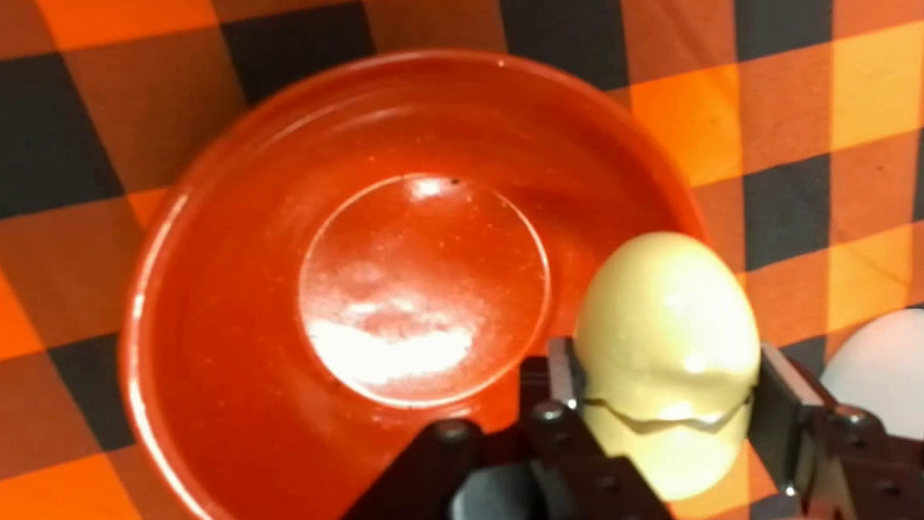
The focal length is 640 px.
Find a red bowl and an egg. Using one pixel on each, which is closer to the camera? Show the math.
Red bowl: at (388, 230), depth ≈ 21.7 cm
Egg: at (665, 325), depth ≈ 14.0 cm
Compare the depths: 14.0 < 21.7
Closer to the camera: egg
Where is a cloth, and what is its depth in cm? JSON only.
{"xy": [870, 121], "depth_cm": 25.1}
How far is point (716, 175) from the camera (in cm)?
24.1
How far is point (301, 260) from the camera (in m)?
0.21
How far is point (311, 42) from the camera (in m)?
0.19
